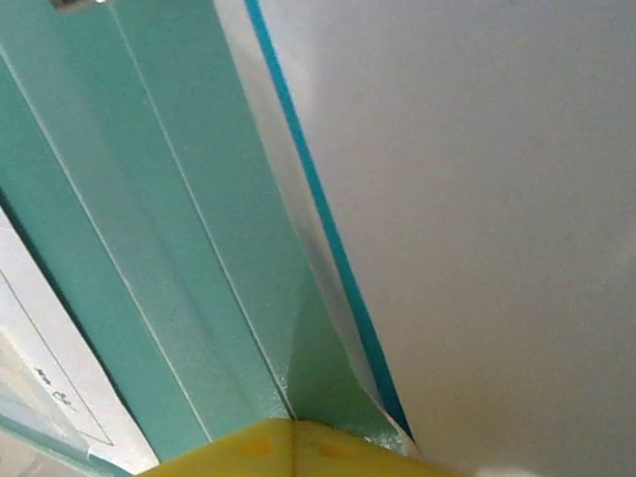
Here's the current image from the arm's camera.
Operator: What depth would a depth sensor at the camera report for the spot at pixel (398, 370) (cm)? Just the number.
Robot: 7.1
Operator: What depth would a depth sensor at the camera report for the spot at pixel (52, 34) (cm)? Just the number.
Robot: 6.9
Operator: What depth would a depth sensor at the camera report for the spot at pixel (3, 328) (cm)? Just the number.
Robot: 12.8
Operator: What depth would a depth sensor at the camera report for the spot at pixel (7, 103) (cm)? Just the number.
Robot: 8.3
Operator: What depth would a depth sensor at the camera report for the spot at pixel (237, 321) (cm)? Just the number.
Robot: 8.5
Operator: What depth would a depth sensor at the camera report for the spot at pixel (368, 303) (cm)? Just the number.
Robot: 6.8
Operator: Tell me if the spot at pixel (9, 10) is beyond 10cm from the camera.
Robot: no
